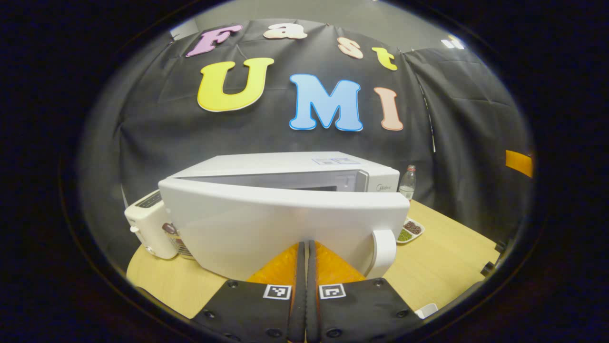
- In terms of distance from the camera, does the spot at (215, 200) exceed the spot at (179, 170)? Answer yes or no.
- no
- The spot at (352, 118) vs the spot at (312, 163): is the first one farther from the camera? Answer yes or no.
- yes
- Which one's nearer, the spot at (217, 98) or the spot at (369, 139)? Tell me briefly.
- the spot at (217, 98)
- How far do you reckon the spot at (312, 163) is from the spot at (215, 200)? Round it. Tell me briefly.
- approx 20 cm
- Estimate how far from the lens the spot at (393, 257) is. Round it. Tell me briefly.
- Estimated at 12 cm.
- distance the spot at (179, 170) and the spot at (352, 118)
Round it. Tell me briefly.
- Looks like 86 cm.
